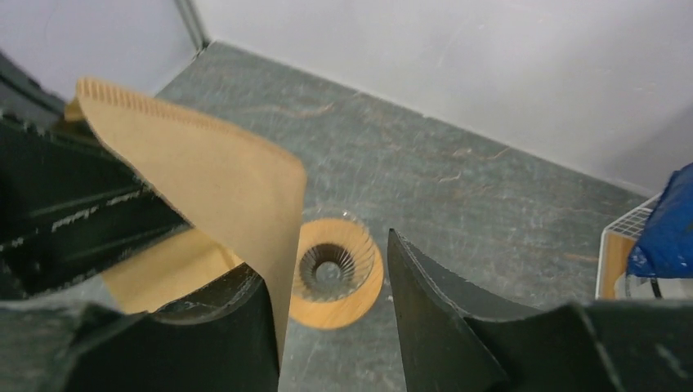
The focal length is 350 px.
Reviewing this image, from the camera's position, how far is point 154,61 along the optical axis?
0.764 m

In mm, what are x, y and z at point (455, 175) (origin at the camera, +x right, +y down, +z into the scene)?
(190, -36, 607)

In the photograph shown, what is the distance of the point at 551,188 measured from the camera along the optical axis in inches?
23.27

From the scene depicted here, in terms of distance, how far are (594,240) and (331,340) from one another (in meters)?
0.431

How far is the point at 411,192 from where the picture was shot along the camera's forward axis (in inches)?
23.31

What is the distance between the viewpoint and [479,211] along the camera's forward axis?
0.571 metres

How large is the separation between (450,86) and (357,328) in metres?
0.428

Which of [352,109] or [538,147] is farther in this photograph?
[352,109]

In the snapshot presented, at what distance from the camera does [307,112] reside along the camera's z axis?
2.260 ft

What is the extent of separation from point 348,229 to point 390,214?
0.194 meters

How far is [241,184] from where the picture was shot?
0.453 ft

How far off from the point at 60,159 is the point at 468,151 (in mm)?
611

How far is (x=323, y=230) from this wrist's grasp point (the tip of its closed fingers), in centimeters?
24.8

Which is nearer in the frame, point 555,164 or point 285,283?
point 285,283

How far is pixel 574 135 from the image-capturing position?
0.565m

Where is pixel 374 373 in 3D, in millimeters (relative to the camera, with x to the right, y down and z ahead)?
(38, 230, 454)

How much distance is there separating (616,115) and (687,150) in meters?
0.107

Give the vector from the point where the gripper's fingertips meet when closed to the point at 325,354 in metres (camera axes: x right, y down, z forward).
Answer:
(-0.024, 0.193, 0.318)

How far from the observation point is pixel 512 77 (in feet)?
1.776

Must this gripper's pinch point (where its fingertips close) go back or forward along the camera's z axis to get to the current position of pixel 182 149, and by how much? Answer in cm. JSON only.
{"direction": "back", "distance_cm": 2.3}

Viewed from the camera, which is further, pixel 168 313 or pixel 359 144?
pixel 359 144

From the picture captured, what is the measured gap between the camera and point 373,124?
2.196 ft

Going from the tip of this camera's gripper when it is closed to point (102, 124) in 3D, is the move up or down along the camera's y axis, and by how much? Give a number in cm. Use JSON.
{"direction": "up", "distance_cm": 4.1}

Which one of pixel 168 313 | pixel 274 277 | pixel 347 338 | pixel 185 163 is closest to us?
pixel 168 313

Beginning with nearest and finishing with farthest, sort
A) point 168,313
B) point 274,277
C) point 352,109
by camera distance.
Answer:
point 168,313 < point 274,277 < point 352,109

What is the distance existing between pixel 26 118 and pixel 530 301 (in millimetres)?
559

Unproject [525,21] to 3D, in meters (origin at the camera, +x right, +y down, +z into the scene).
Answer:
(0.244, -0.237, 0.472)
